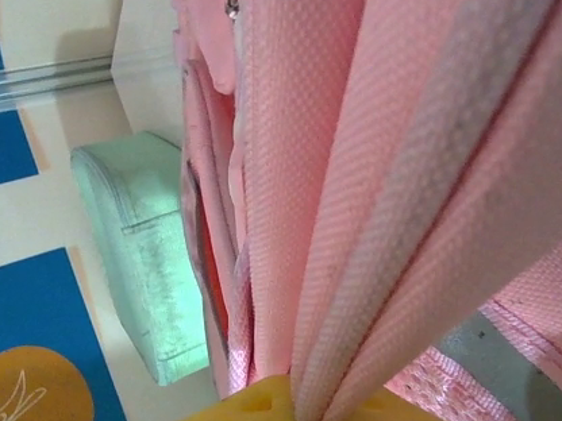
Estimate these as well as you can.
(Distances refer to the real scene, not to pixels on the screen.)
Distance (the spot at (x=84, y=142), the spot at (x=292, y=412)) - 30.5 in
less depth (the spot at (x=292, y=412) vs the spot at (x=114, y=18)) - the spot at (x=292, y=412)
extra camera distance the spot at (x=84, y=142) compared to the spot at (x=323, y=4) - 28.1 in
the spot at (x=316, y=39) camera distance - 2.9 in
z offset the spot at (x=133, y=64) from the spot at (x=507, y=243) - 22.9 in
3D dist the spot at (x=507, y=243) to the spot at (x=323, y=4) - 1.5 in
